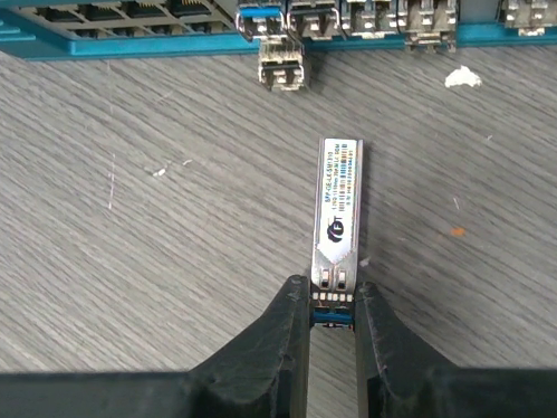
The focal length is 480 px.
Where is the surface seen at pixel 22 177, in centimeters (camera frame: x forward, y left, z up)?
(19.5, 9.4, 1.2)

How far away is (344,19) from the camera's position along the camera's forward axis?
0.122 m

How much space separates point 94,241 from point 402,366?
136 mm

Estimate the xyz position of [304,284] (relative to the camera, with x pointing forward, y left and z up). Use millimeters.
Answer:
(138, -8, -22)

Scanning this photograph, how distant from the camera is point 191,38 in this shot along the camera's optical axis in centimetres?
16.5

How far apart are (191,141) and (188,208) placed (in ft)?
0.075

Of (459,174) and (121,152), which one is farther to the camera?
(121,152)

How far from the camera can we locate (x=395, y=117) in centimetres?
14.7

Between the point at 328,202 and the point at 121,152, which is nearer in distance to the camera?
the point at 328,202

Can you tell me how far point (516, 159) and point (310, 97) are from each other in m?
0.066

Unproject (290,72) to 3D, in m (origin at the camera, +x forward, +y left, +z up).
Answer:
(0.144, -0.004, 0.040)

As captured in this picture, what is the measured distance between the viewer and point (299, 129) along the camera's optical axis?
0.158 m

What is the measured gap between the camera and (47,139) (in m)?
0.192

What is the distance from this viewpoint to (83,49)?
0.588 ft

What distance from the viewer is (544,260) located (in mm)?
130

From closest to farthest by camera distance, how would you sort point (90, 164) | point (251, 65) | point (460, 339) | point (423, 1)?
point (423, 1), point (460, 339), point (251, 65), point (90, 164)

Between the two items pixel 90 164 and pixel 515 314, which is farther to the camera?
pixel 90 164

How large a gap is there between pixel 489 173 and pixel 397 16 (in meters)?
0.053

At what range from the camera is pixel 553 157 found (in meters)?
0.131

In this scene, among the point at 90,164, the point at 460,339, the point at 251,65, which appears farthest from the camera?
the point at 90,164

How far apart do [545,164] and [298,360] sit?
9.4 centimetres

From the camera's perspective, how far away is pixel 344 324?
140 millimetres

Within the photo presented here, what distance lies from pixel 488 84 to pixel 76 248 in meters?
0.152
